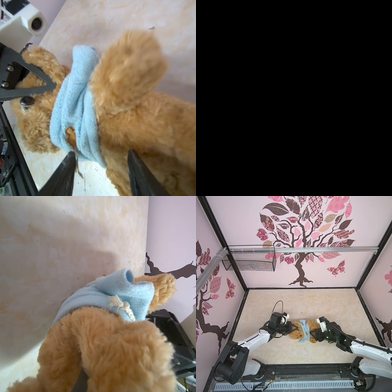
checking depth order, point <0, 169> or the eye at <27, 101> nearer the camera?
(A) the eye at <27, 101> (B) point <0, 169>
(A)

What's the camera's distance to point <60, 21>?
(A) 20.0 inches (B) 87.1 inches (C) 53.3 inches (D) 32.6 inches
(A)

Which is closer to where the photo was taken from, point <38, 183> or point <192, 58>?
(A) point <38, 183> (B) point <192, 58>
(B)

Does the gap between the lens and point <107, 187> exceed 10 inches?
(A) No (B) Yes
(A)

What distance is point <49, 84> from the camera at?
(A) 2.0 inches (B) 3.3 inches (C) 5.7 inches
(C)

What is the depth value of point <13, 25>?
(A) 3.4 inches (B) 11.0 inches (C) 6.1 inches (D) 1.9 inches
(C)

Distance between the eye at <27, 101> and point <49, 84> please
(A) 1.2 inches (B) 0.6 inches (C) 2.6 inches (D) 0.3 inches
(A)

